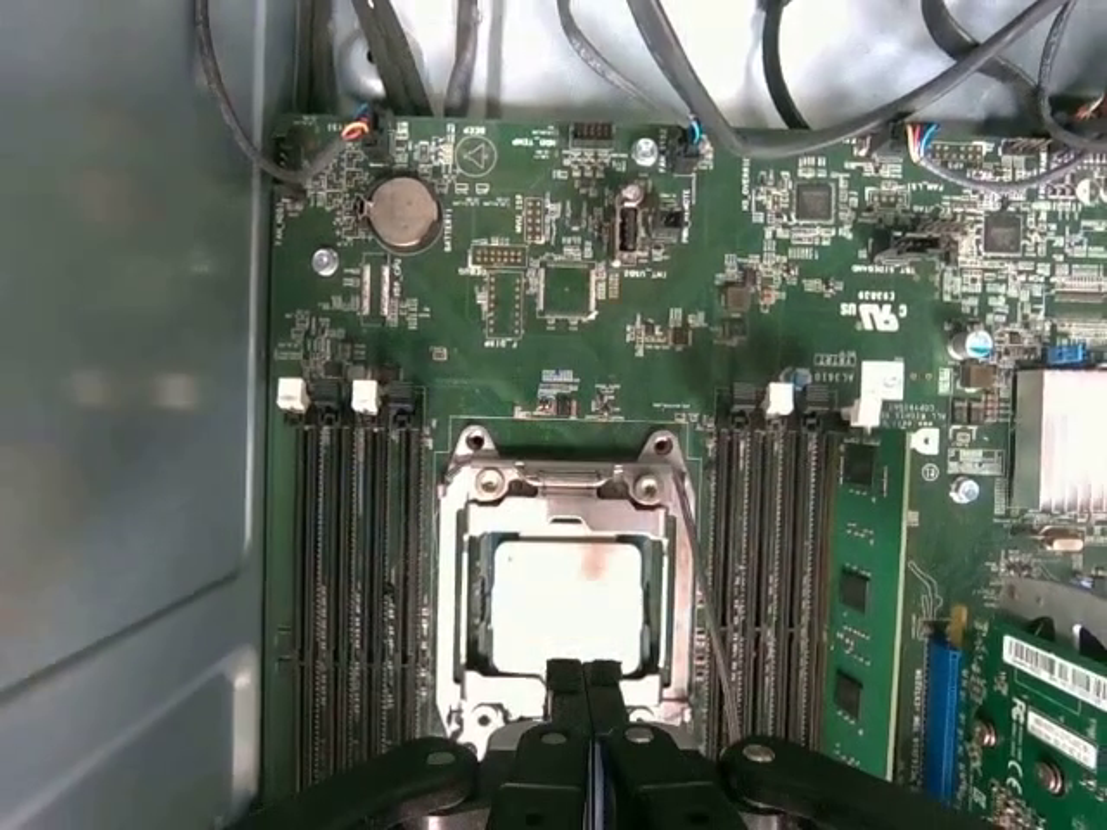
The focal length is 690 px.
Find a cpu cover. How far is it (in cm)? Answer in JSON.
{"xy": [564, 504], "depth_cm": 19.9}
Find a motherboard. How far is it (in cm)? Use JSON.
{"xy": [571, 346], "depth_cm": 20.5}
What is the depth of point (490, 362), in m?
0.20
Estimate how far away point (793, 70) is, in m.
0.22
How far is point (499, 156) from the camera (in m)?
0.20
